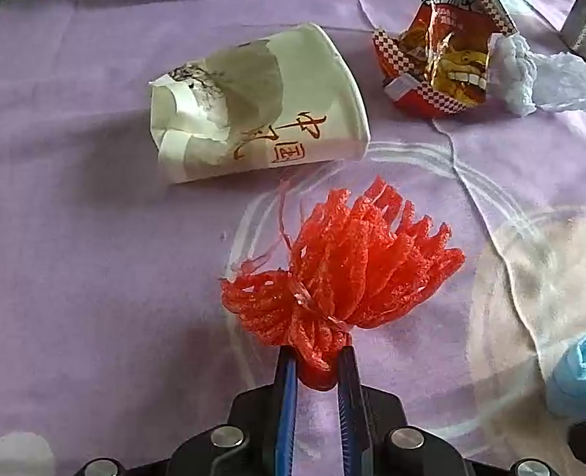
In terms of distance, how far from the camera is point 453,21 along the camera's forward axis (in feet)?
0.66

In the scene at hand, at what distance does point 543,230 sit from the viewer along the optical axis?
0.18m

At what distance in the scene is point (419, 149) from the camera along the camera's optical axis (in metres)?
0.20

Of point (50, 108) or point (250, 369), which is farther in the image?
point (50, 108)

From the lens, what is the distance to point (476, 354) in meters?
0.14

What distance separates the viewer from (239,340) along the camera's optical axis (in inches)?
5.68

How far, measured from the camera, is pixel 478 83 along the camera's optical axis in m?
0.21

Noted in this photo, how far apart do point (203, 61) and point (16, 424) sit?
0.18 meters

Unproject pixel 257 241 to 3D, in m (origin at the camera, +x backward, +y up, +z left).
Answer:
(-0.167, -0.001, 0.015)

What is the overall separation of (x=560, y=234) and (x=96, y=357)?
0.22 m

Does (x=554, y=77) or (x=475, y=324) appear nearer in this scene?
(x=475, y=324)

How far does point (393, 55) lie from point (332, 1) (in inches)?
5.67

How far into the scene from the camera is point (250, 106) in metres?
0.17

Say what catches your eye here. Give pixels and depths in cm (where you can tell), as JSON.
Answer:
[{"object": "crushed paper cup", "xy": [250, 110], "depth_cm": 17.3}, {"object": "red snack bag", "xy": [449, 50], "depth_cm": 20.5}, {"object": "red foam net", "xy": [356, 263]}, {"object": "purple tablecloth", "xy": [50, 236], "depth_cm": 16.2}]

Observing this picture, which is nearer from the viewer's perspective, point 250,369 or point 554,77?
point 250,369

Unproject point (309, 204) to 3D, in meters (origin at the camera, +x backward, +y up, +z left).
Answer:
(-0.178, 0.015, -0.007)

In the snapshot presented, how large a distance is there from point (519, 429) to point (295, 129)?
14.7 centimetres

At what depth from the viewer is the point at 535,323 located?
0.502 feet
